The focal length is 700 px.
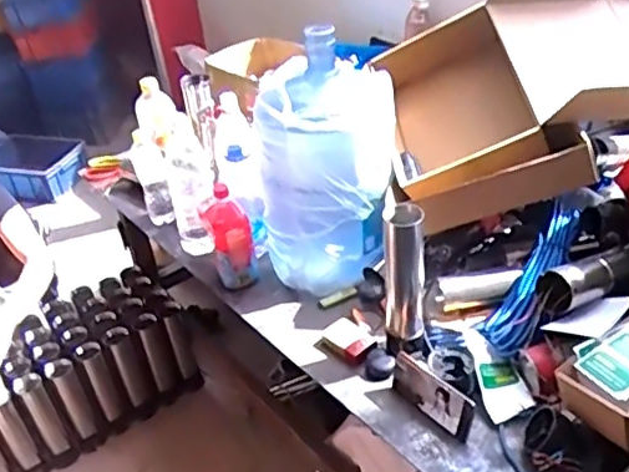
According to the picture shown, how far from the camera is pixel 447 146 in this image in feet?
4.987

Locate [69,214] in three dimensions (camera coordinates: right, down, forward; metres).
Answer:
(-0.939, -0.081, 2.718)

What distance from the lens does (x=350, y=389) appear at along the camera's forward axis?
1.197m

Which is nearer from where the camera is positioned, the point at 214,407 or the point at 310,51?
the point at 310,51

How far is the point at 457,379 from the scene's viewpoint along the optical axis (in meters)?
1.117

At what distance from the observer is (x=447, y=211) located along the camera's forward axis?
1.236 m

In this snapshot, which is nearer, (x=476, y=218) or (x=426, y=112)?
(x=476, y=218)

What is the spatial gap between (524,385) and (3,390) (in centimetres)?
122.8

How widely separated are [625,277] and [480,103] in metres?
0.502

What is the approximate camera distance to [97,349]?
71.94 inches

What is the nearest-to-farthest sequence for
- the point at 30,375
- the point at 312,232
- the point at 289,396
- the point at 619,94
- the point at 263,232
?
the point at 619,94
the point at 312,232
the point at 263,232
the point at 30,375
the point at 289,396

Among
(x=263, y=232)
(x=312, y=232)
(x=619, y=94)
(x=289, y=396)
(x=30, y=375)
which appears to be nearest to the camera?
(x=619, y=94)

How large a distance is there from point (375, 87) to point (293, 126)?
221 millimetres

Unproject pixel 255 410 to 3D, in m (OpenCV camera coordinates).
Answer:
(-0.160, 0.479, 1.916)

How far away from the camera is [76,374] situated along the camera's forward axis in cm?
181.8

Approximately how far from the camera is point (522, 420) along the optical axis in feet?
3.535

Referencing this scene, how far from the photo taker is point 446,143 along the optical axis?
152.0 cm

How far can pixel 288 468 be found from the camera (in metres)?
1.749

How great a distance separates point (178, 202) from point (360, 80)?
536 millimetres

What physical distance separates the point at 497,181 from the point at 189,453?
1139 millimetres

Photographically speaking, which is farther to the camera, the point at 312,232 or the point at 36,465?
the point at 36,465

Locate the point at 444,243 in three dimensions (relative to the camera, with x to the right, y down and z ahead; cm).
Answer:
(24.1, 1.4, 128.4)

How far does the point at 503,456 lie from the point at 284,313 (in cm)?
51.3
